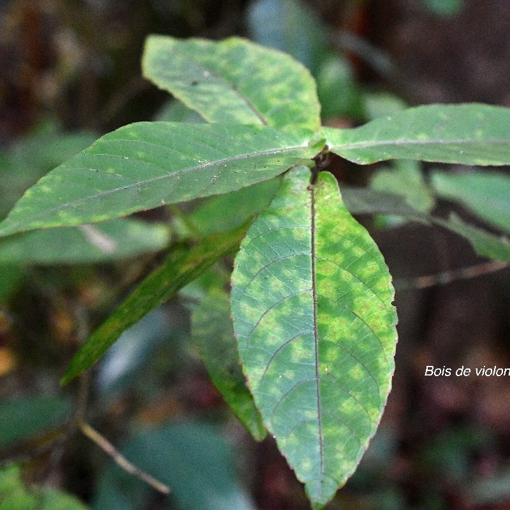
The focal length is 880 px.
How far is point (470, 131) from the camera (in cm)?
30.0
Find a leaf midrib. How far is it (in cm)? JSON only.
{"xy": [315, 336], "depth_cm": 25.2}
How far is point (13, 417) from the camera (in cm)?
55.0
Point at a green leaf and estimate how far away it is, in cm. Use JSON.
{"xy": [154, 171], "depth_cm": 25.7}
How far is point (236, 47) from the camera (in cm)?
34.3
